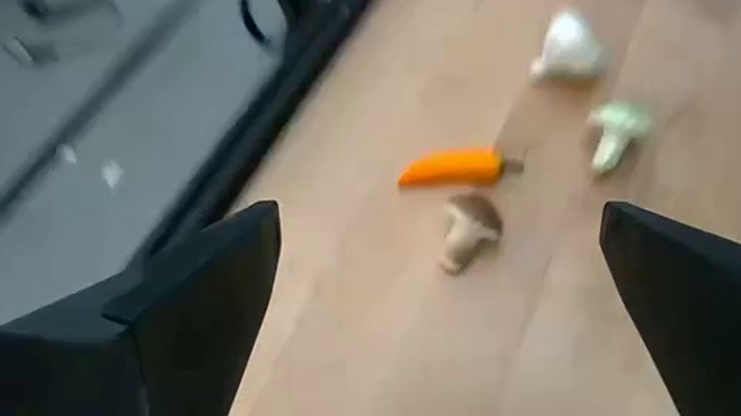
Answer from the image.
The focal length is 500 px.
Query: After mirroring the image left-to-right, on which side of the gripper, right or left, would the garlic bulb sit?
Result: left
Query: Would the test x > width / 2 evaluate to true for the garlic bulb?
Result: yes
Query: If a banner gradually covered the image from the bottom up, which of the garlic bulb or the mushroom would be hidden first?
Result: the mushroom
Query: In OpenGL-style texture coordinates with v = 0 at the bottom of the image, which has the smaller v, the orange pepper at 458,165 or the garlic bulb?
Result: the orange pepper
